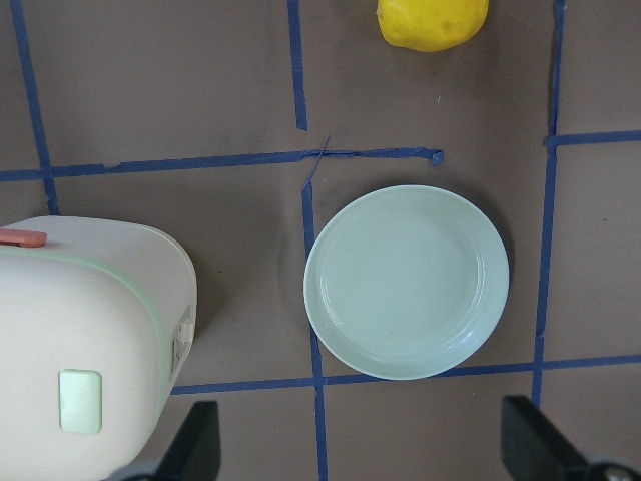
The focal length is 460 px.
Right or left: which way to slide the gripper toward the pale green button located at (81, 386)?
left
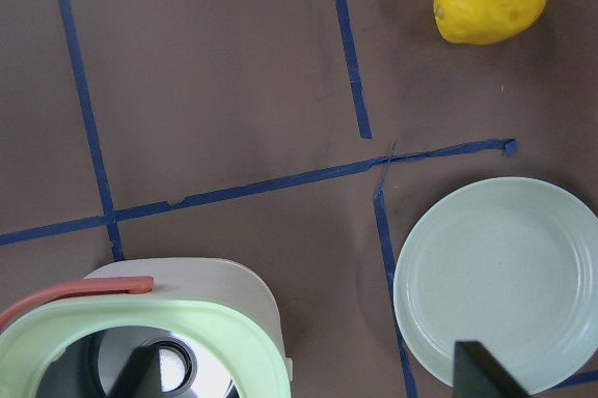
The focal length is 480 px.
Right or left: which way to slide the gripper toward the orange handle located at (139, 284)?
left
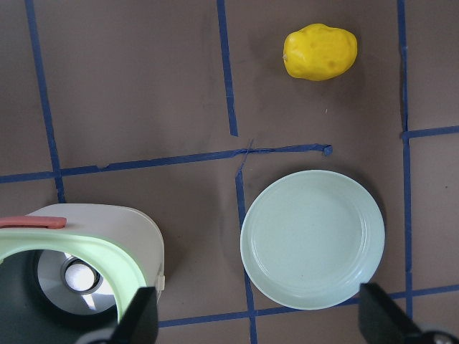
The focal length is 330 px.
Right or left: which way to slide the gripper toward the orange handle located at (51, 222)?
left
